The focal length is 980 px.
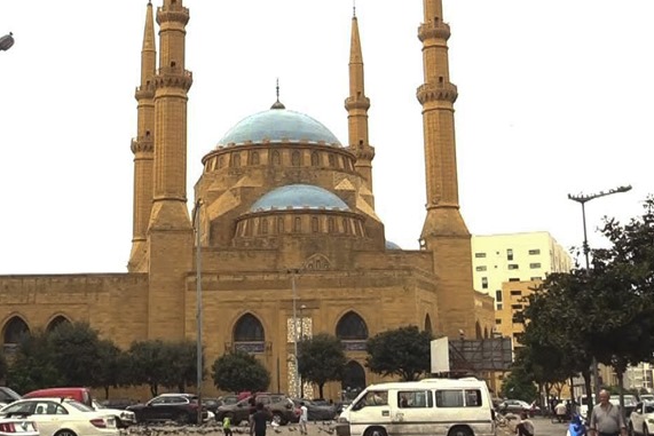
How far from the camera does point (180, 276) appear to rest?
198ft

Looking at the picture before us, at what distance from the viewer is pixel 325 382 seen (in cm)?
5745

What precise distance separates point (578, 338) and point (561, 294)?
5.55 ft

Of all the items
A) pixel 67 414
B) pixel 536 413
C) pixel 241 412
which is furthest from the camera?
pixel 536 413

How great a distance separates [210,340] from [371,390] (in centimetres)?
3839

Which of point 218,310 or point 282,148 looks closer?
point 218,310

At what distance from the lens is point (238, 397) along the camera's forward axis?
4141 centimetres

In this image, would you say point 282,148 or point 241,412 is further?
point 282,148

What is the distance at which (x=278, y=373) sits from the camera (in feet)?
196

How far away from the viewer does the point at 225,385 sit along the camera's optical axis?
182 ft

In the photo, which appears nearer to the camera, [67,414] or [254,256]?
[67,414]

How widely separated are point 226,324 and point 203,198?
55.8 feet

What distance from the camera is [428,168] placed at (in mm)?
64504

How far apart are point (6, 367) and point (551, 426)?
33.3 meters

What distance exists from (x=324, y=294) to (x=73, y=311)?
16092mm

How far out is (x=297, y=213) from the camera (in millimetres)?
66738

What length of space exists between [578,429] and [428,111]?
1945 inches

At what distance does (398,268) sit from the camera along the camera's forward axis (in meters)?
61.8

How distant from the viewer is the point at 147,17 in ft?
255

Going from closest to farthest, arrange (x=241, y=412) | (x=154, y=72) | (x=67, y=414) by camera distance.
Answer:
(x=67, y=414) → (x=241, y=412) → (x=154, y=72)

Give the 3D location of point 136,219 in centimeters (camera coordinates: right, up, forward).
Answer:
(-1413, -9, 7260)

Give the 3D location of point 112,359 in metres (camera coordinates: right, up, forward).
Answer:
(-12.29, -8.15, 56.22)

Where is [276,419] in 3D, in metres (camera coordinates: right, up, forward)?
(-1.84, -7.33, 35.90)
